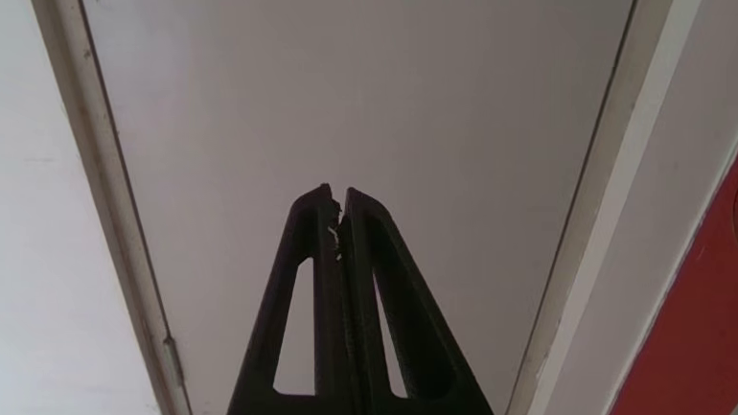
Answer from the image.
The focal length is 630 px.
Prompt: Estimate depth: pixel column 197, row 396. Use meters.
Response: 0.92 meters

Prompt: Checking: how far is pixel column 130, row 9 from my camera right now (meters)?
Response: 0.56 meters

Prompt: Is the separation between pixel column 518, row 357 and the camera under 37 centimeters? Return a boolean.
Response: false

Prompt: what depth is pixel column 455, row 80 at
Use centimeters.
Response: 63 centimeters

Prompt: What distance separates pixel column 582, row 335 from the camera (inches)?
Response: 33 inches

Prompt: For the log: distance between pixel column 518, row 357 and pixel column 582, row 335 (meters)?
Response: 0.11 meters

